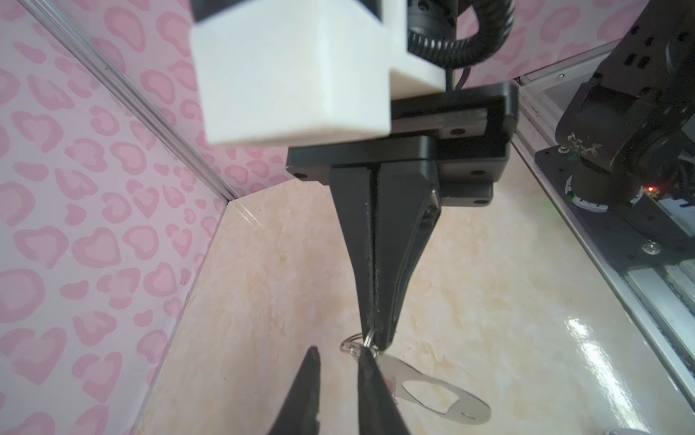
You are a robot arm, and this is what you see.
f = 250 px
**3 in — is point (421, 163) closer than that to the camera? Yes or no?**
No.

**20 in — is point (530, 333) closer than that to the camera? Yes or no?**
Yes.

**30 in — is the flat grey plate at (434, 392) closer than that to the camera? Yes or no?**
Yes.

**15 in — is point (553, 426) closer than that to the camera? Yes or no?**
Yes.

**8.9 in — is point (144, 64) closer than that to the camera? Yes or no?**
No.

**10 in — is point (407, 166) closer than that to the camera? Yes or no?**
Yes.

